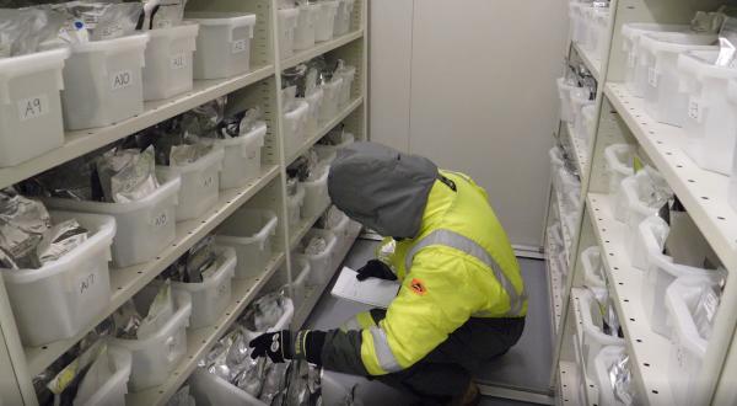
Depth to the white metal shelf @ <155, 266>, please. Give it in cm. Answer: 192.4 cm
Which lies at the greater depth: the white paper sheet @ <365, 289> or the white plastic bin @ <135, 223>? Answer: The white paper sheet
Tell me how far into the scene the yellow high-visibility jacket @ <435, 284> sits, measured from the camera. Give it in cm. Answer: 212.0 cm
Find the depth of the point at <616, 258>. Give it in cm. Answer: 198.5 cm
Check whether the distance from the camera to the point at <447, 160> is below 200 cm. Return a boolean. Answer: False
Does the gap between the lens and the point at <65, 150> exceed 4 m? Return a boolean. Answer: False
